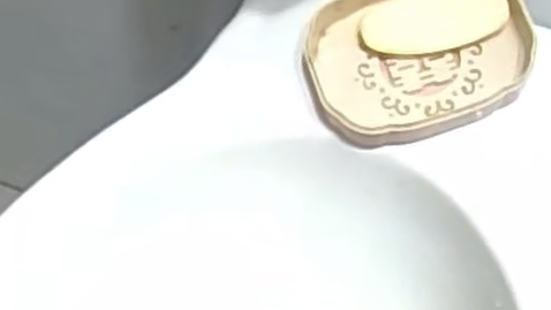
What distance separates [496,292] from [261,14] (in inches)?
8.91

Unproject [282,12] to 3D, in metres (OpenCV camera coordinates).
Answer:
(0.005, -0.090, 0.563)

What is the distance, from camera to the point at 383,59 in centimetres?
53.0

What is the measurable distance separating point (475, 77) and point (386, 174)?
3.11 inches

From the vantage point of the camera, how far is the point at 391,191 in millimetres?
527

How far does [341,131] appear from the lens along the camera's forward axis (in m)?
0.519

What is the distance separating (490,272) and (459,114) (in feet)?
0.306

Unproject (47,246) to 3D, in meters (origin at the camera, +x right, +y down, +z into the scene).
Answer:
(-0.144, 0.058, 0.579)

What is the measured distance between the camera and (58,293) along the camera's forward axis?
1.974 ft

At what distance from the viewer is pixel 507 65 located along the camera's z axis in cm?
52.3

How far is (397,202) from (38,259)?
0.765 feet

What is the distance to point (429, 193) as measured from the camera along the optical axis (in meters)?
0.510

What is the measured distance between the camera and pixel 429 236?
525mm

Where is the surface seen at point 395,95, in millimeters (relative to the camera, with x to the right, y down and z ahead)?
(72, -36, 525)

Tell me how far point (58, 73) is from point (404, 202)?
0.688 meters

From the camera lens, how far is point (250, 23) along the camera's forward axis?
565mm

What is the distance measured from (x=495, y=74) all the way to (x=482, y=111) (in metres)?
0.028

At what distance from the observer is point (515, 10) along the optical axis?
523mm
